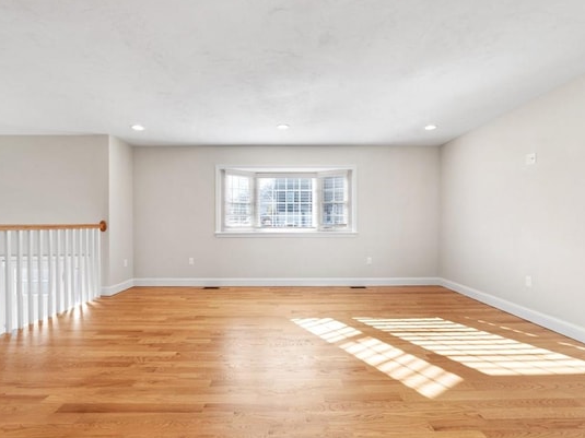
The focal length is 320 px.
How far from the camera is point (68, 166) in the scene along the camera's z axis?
462 centimetres

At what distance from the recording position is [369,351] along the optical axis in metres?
2.55

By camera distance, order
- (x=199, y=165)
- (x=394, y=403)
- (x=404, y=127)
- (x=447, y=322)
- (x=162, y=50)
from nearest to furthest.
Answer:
(x=394, y=403), (x=162, y=50), (x=447, y=322), (x=404, y=127), (x=199, y=165)

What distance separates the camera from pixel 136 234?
5.25m

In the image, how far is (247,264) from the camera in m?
5.32

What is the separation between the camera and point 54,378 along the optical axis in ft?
6.73

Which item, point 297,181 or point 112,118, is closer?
point 112,118

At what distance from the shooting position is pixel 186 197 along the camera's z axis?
208 inches

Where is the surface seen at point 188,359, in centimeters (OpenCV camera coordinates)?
(-79, 107, 237)

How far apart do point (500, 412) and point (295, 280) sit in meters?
3.72

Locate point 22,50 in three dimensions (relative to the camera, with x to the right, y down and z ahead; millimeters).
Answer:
(-2023, -1258, 2325)

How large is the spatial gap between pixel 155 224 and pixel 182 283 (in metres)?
1.08

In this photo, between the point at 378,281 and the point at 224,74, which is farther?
the point at 378,281

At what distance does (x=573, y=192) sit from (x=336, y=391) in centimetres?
284

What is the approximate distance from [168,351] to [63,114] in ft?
10.2

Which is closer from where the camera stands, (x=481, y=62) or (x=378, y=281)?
(x=481, y=62)

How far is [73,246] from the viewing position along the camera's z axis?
3980mm

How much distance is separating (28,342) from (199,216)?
9.56ft

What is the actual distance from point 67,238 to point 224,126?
8.05 feet

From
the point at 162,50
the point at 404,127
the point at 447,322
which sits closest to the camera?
the point at 162,50

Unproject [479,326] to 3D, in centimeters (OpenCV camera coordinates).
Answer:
(188, 108, 323)

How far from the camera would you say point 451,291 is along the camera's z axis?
4906mm

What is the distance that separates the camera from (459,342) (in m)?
2.77
